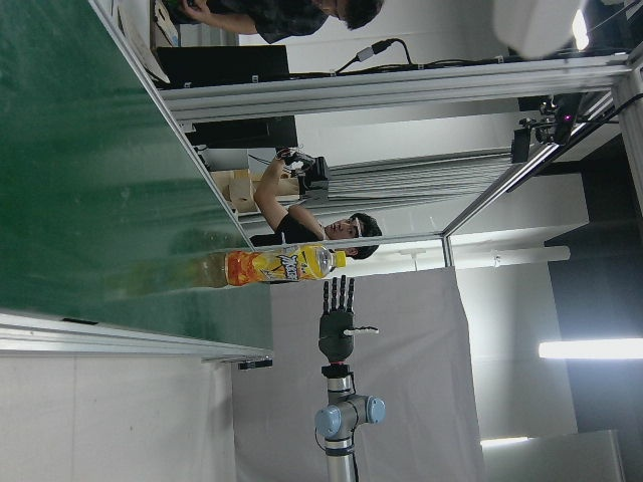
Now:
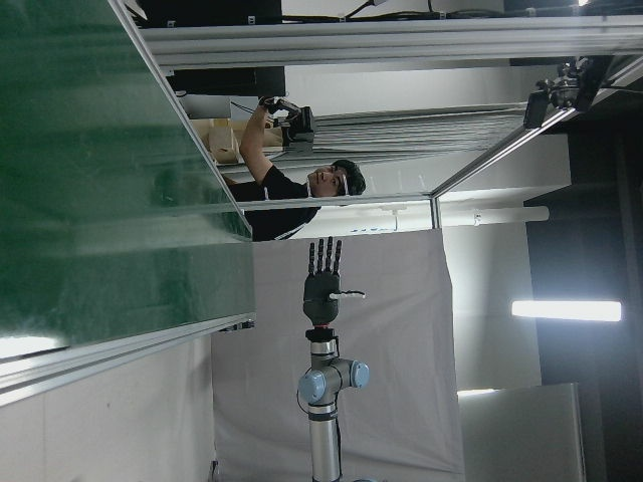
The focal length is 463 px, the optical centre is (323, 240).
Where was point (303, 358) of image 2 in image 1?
[321, 397]
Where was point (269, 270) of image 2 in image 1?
[287, 311]
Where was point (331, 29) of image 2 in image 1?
[322, 83]
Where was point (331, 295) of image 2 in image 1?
[345, 332]
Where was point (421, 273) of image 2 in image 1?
[436, 311]
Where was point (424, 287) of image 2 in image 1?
[440, 325]
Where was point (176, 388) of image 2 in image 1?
[196, 423]
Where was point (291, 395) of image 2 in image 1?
[311, 435]
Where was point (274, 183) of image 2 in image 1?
[291, 229]
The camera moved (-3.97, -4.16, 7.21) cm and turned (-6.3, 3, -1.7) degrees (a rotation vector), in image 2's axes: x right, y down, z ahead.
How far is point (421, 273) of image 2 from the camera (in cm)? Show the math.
Match in image 1: (436, 311)
Lens distortion: small
Without the rotation = (436, 311) rotated by (6.3, -3, 1.7) degrees = (408, 262)
Shift in x = 408 - 421 = -13 px
Pixels from centre = 408 - 323 = 85 px
Depth = (focal length * move right - pixels from centre * move ahead) / shift = (463 * (-3.97) - 85 * 7.21) / (-13) = (-1838.11 - 612.85) / (-13) = -2450.96 / (-13) = 188.5 cm
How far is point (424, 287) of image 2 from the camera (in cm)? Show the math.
Match in image 1: (440, 325)
Lens distortion: small
Without the rotation = (440, 325) rotated by (6.3, -3, 1.7) degrees = (411, 276)
Shift in x = 411 - 424 = -13 px
Pixels from centre = 411 - 323 = 88 px
Depth = (focal length * move right - pixels from centre * move ahead) / shift = (463 * (-3.97) - 88 * 7.21) / (-13) = (-1838.11 - 634.48) / (-13) = -2472.59 / (-13) = 190.2 cm
